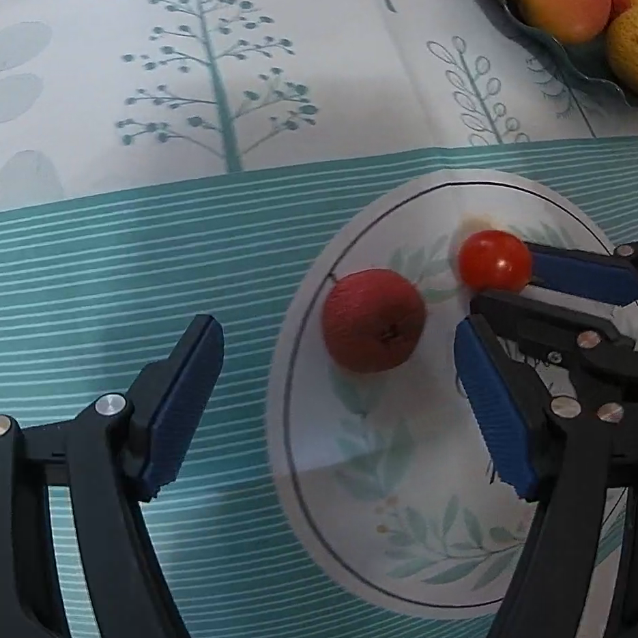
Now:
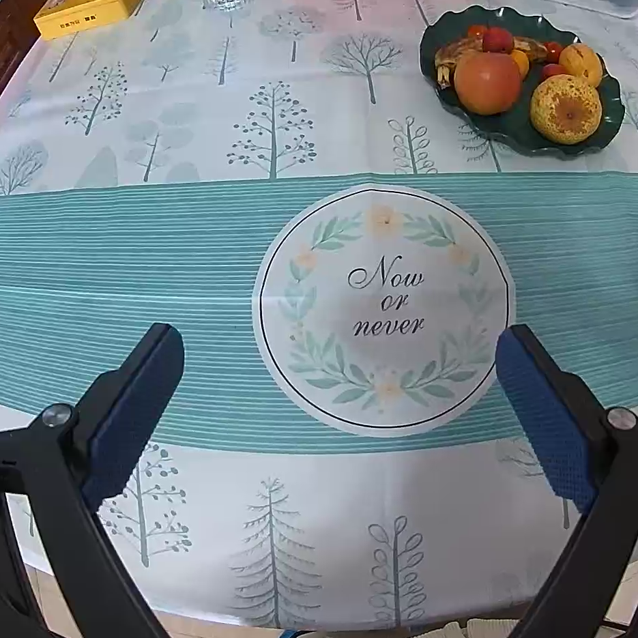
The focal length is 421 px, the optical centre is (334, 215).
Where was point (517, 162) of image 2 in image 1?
[606, 121]
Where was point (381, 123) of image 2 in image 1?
[419, 47]
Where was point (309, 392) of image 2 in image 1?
[431, 593]
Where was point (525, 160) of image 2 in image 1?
[614, 117]
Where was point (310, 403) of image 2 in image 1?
[439, 605]
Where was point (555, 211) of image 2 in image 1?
out of view
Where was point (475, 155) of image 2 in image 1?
[562, 109]
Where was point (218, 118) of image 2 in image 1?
[88, 45]
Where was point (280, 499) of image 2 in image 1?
out of view
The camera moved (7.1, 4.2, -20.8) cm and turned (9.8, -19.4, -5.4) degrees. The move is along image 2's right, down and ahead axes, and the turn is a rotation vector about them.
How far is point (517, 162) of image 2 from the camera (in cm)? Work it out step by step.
In image 1: (606, 121)
Lens distortion: too large to triangulate
Depth: about 36.6 cm
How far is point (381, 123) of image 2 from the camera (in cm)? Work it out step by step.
In image 1: (419, 47)
Lens distortion: too large to triangulate
Depth: about 39.3 cm
